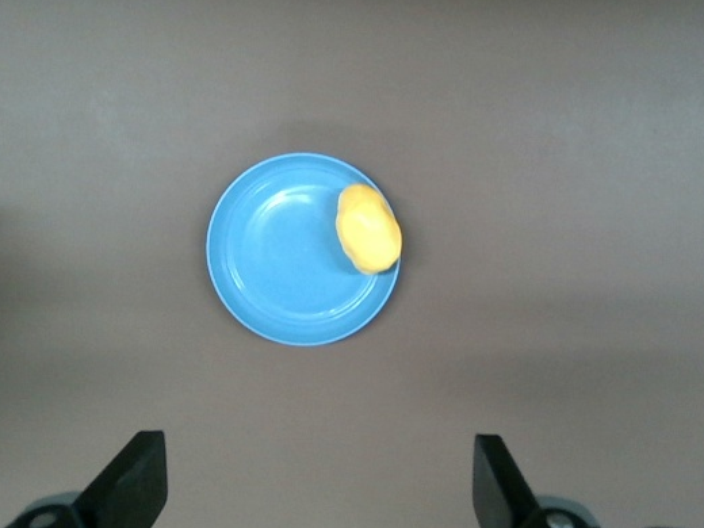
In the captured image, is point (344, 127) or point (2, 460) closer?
point (344, 127)

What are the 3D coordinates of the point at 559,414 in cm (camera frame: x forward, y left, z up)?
(58.1, -23.2, -16.8)

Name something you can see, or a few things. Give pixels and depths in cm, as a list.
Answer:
- plate (278, 261): 55.9 cm
- potato (366, 229): 50.0 cm

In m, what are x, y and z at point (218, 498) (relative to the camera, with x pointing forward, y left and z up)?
(0.596, 0.151, -0.266)

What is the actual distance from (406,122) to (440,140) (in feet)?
0.131

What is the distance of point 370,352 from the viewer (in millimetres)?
575

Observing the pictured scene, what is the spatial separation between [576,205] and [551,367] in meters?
0.180

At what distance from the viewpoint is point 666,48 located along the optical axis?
1.747 ft

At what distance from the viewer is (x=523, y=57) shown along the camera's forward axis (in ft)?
1.757

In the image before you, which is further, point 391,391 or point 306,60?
point 391,391

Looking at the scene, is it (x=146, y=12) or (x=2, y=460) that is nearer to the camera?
(x=146, y=12)

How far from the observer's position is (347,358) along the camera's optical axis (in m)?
0.576

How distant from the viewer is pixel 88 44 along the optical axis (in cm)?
53.8

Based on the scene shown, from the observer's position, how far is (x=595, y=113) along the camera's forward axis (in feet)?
1.776

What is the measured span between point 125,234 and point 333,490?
36.4 centimetres

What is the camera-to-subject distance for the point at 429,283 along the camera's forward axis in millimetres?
565

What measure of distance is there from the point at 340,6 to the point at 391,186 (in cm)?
19.1

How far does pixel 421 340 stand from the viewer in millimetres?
573
